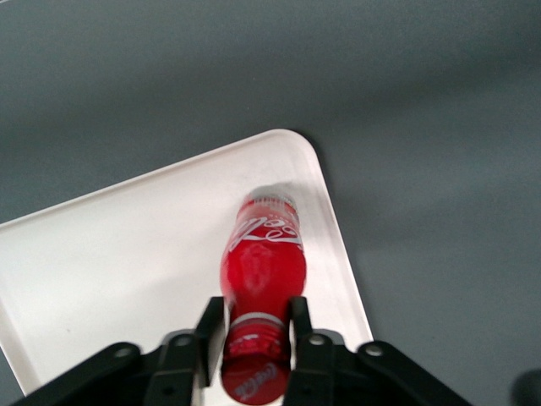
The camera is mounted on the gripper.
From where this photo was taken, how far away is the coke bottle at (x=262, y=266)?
About 165 mm
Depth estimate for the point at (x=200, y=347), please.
About 113 mm
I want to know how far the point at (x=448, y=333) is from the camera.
About 320 mm
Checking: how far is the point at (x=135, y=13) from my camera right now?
About 282 mm
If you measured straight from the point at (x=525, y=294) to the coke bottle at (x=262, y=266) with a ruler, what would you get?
About 290 mm
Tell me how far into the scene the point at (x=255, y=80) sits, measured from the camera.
About 287 mm
